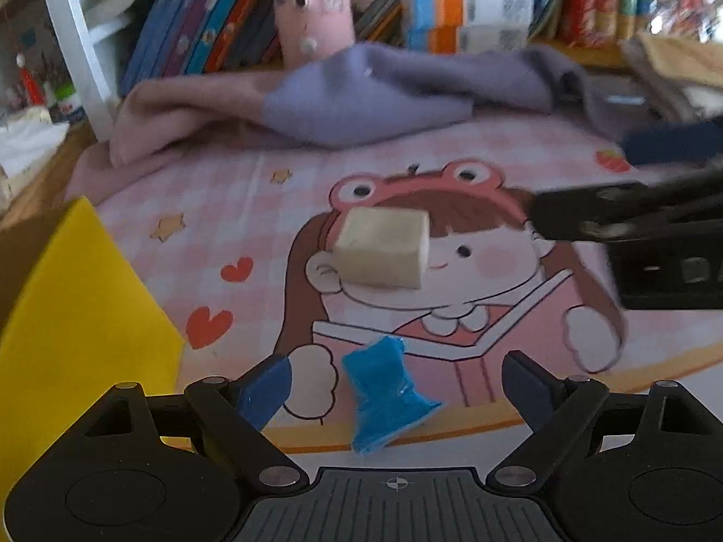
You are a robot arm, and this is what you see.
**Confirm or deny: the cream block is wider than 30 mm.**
yep

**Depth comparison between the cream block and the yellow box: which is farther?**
the cream block

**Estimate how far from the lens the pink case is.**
around 339 mm

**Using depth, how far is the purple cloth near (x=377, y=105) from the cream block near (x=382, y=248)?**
around 170 mm

